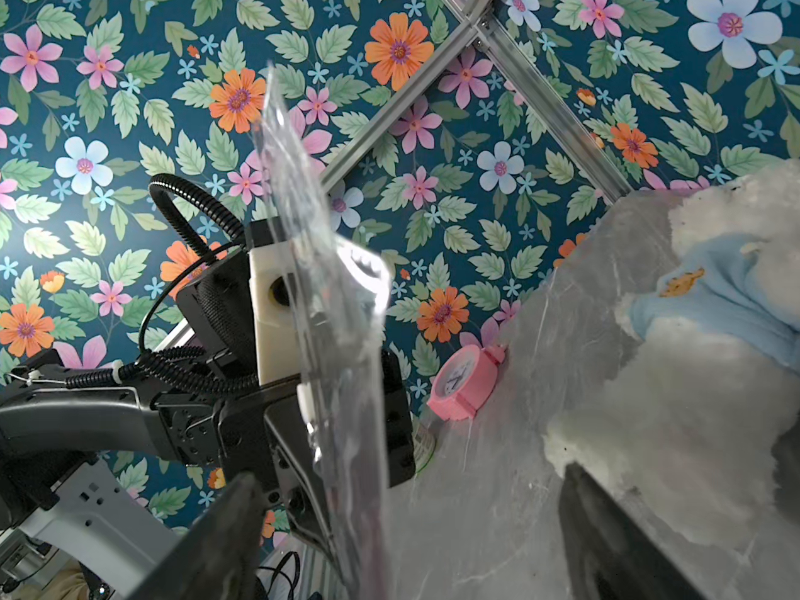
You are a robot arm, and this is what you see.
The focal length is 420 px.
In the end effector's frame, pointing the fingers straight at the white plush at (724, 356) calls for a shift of 21.0 centimeters to the right and 9.2 centimeters down.
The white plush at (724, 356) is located 27.9 centimeters from the end effector's fingertips.
